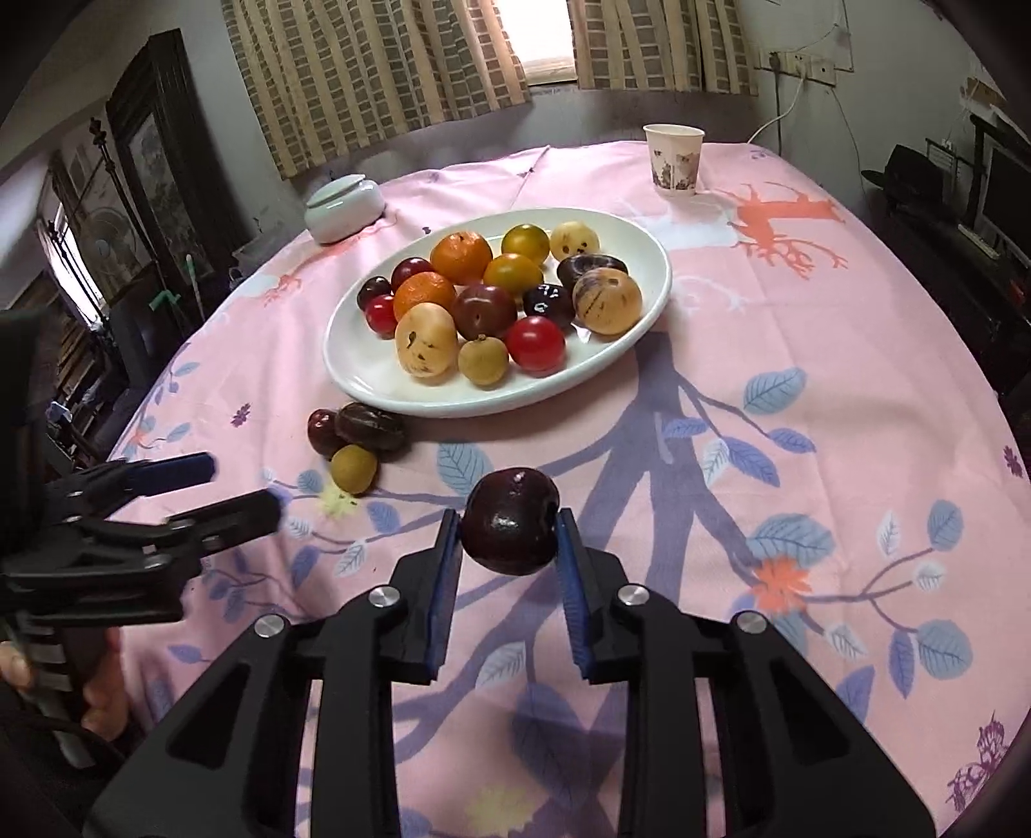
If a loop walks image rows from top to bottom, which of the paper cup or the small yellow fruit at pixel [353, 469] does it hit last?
the small yellow fruit

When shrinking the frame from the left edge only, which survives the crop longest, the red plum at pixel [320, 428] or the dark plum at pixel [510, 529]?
the dark plum

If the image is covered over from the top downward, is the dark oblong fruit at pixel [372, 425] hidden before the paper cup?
no

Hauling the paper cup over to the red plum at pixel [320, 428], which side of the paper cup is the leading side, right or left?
left

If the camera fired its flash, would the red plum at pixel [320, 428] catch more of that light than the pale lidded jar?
yes

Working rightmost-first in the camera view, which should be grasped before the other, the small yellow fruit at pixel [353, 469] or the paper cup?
the paper cup

